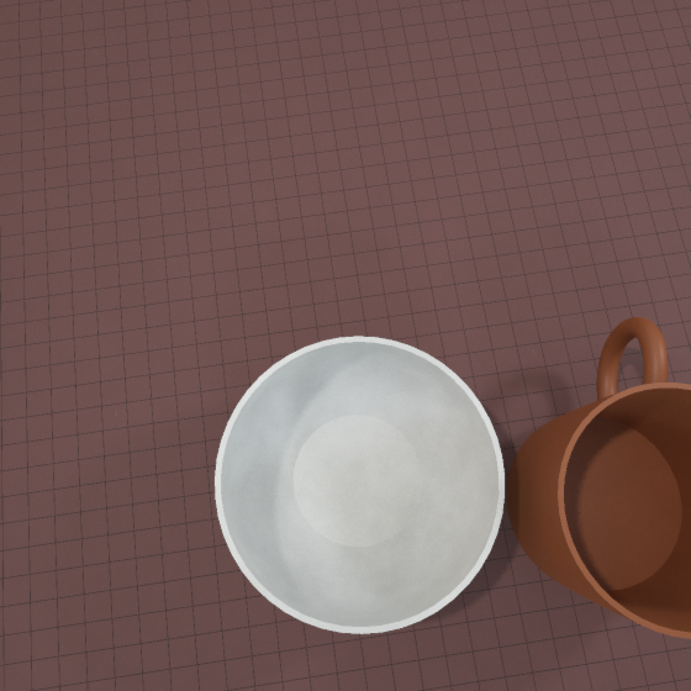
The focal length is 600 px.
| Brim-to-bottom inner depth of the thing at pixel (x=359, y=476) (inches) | 2.5 |
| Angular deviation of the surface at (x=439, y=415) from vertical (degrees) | 28 |
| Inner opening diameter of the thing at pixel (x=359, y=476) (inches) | 4.8 |
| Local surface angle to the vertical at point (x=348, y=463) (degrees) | 90 |
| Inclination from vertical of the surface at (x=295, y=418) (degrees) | 39 |
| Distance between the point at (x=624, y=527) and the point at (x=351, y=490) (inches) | 5.8 |
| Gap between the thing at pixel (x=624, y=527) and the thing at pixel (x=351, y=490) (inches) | 0.7 |
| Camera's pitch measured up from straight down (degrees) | 14 |
